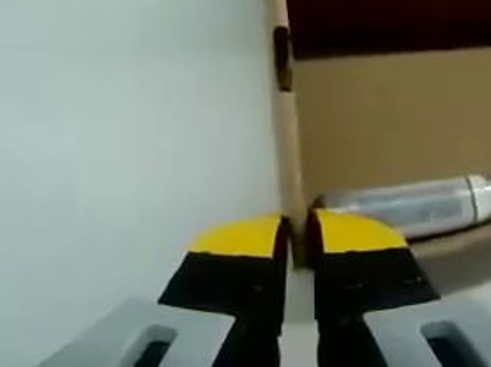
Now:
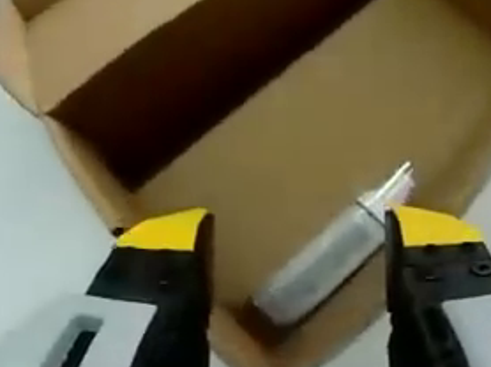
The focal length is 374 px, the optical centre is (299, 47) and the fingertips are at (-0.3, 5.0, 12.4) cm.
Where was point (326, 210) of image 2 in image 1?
[438, 170]
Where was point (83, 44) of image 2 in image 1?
out of view
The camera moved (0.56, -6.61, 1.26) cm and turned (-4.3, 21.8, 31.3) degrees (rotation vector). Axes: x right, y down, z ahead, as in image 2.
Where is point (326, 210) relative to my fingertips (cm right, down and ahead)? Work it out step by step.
In image 1: (438, 170)
Lens distortion: significant, but it mostly cancels in the depth
Corrected for the turn = (438, 170) rotated by (4.3, -21.8, -31.3) degrees = (327, 87)
Parallax in y = 87 - 210 = -123 px
Pixels from centre = 87 - 47 = 40 px
Depth = (focal length × move down - pixels from centre × move ahead) / parallax = (374 × (-6.61) - 40 × 1.26) / (-123) = (-2472.14 - 50.4) / (-123) = -2522.54 / (-123) = 20.5 cm
Right of the camera ≈ 1.6 cm
Down from the camera ≈ 9.6 cm
From the fingertips = (right, down, depth) - fingertips = (1.6, 9.6, 20.5) - (-0.3, 5.0, 12.4) = (1.9, 4.6, 8.1) cm
Between the fingers? no
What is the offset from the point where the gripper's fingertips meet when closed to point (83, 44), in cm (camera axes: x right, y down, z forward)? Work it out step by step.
In image 1: out of view, so can't triangulate
Estimated depth ≈ 17.2 cm
Right of the camera ≈ -11.3 cm
Down from the camera ≈ -0.1 cm
From the fingertips = (right, down, depth) - fingertips = (-11.3, -0.1, 17.2) - (-0.3, 5.0, 12.4) = (-11.0, -5.1, 4.8) cm
Between the fingers? no
